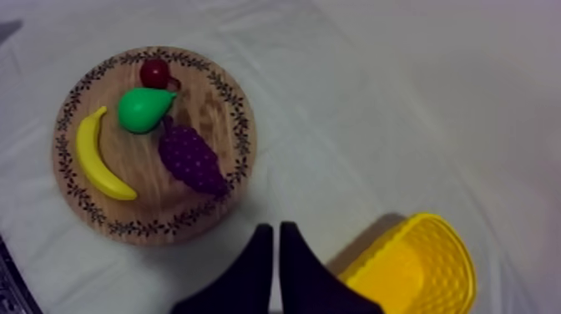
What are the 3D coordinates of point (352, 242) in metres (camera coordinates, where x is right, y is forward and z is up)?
(0.094, 0.468, -0.127)

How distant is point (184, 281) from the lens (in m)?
0.384

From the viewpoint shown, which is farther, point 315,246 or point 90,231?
point 315,246

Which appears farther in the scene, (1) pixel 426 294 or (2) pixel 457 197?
(2) pixel 457 197

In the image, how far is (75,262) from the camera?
346 millimetres

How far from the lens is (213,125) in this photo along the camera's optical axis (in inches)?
18.04

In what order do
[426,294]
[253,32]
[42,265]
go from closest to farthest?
[42,265]
[426,294]
[253,32]

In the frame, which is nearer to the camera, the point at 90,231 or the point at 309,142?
the point at 90,231

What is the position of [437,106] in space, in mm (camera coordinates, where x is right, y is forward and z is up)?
(274, 556, 95)

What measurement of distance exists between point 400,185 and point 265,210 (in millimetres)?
233

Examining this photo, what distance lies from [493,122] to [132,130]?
57.4 cm

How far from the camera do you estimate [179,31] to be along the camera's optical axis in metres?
0.494

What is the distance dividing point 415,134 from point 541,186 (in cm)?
26.5

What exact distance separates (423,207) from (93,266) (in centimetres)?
52.0

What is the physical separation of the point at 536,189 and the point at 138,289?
26.01 inches

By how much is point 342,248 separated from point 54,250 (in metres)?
0.412

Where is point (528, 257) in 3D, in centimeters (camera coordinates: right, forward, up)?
(50.5, 52.6, -21.1)

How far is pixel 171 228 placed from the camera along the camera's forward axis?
39.1 centimetres

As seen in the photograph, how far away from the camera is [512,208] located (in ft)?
1.698

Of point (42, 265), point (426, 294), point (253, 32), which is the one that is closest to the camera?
point (42, 265)

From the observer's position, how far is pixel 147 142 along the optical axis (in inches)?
16.75

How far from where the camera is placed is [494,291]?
1.702 feet

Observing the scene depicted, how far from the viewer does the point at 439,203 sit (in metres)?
0.536
